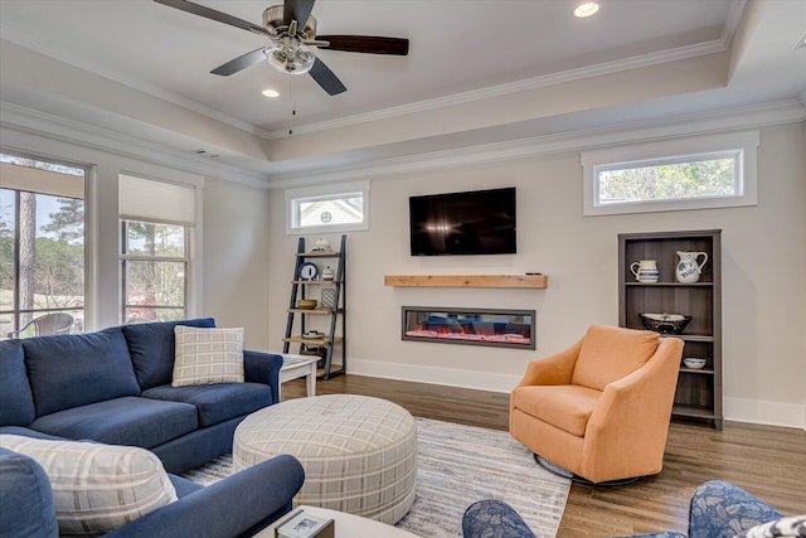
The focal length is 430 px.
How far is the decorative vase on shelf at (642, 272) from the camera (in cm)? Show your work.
Edge pixels: (630, 271), (659, 271)
Physical size ≈ 26.3 cm
Size in the image = 659 - 630 = 29 px
Depth = focal length * physical size / size in the image = 430 * 26.3 / 29 = 390.0 cm
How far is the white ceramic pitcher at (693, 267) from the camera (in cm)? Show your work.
Edge pixels: (691, 251), (691, 283)
Physical size ≈ 28.5 cm
Size in the image = 283 - 251 = 32 px
Depth = focal length * physical size / size in the image = 430 * 28.5 / 32 = 383.0 cm
